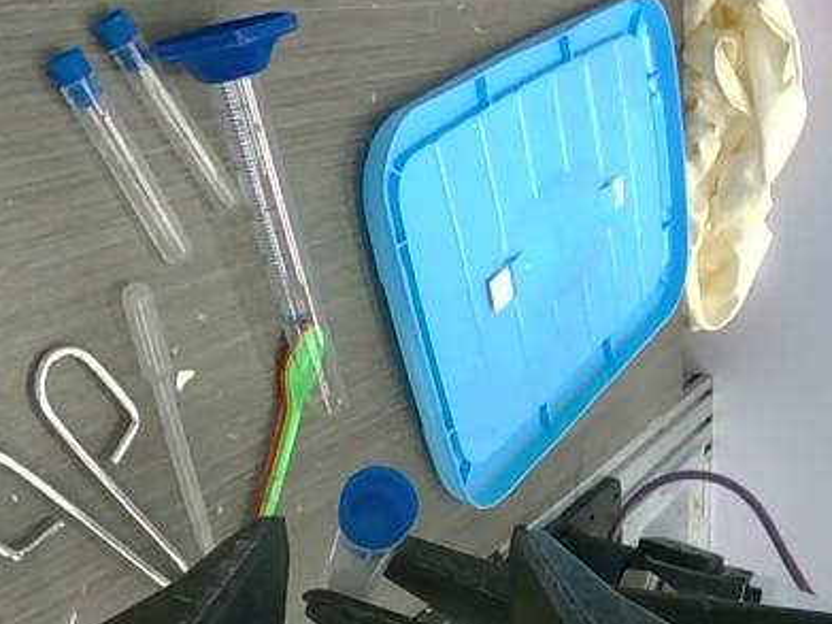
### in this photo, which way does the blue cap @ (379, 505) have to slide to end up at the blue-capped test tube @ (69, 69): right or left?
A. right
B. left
B. left

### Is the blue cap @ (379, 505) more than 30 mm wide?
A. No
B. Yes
A. No

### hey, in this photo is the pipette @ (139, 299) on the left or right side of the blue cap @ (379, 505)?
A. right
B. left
B. left

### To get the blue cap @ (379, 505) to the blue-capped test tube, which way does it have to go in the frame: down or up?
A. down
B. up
B. up

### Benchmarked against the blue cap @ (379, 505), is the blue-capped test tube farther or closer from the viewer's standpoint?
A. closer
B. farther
B. farther

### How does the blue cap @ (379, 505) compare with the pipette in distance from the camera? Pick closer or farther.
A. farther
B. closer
B. closer

